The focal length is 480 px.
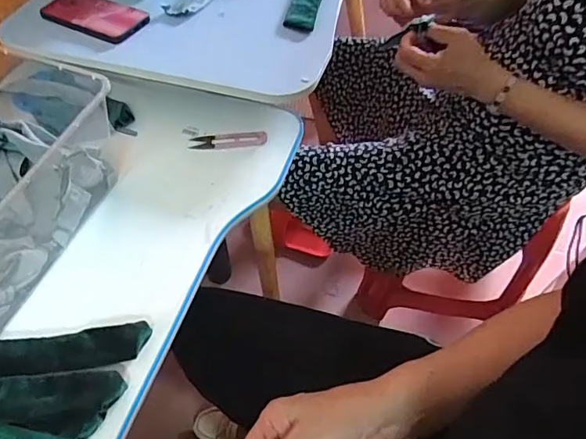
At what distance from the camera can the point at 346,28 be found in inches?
60.95

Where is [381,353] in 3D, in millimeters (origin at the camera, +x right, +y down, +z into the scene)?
(116, 181, 665)

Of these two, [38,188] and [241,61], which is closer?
[38,188]

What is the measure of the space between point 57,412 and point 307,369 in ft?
1.14

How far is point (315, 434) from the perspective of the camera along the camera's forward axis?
1.150ft

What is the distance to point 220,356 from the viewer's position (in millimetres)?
650

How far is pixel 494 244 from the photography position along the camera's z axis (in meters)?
0.94

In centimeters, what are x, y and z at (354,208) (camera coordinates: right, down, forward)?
(10.2, -1.9, 84.5)

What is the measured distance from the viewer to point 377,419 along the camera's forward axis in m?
0.36

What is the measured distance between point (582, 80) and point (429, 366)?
0.48 meters

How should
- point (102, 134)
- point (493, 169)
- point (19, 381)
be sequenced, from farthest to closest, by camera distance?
point (493, 169), point (102, 134), point (19, 381)

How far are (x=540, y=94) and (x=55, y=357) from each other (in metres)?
0.67

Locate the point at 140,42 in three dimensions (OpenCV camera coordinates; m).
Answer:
(-0.218, -0.252, 0.668)

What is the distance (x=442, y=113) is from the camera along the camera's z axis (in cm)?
85.7

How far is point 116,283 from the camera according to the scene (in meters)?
0.55

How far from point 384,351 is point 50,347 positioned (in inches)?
16.56

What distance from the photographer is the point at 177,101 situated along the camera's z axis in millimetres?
704

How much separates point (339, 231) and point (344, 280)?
338mm

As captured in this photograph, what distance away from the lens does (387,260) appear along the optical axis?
98.4 centimetres

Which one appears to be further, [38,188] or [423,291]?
[423,291]

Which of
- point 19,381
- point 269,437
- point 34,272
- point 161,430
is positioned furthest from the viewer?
point 161,430

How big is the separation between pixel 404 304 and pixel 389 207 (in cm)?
38.2

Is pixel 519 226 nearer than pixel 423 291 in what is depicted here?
Yes
